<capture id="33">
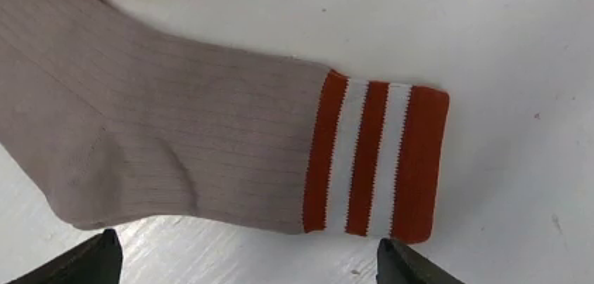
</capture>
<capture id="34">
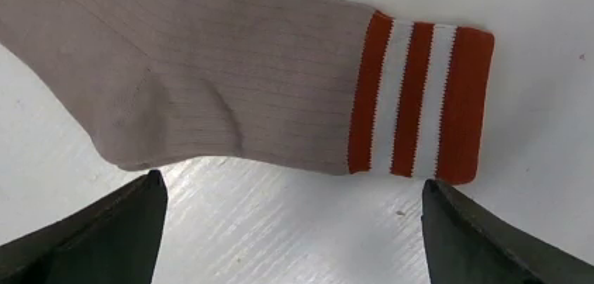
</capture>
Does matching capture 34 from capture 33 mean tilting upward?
no
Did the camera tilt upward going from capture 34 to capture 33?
yes
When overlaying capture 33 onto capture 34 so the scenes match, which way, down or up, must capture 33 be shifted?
up
